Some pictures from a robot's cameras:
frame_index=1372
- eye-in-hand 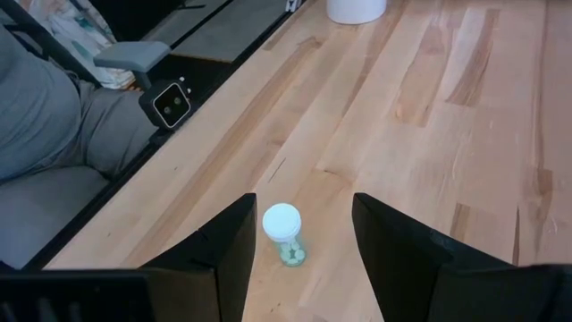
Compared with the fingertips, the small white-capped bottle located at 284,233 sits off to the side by 0.010 meters left.
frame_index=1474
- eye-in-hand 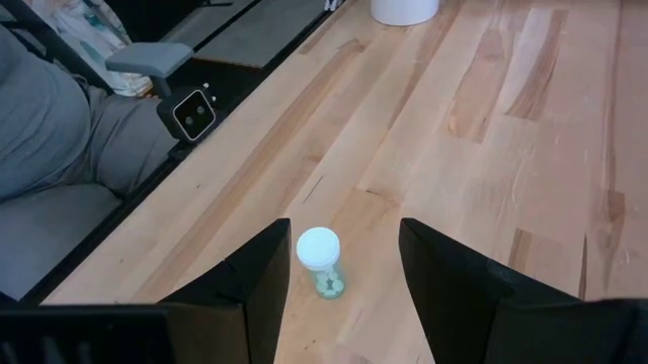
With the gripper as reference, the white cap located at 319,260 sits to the left.
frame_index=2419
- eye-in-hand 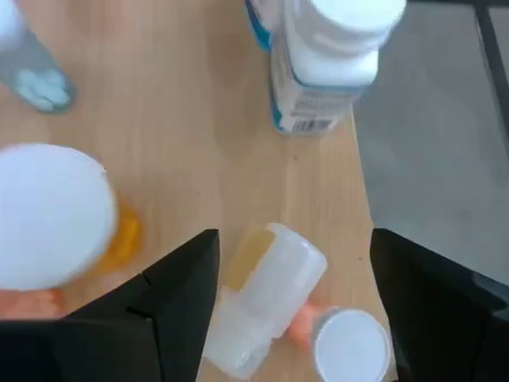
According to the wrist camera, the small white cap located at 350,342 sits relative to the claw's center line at 0.033 meters down.
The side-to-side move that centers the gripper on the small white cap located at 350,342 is 0.017 meters right.
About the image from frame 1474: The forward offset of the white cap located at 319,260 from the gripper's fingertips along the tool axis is 0.071 meters.
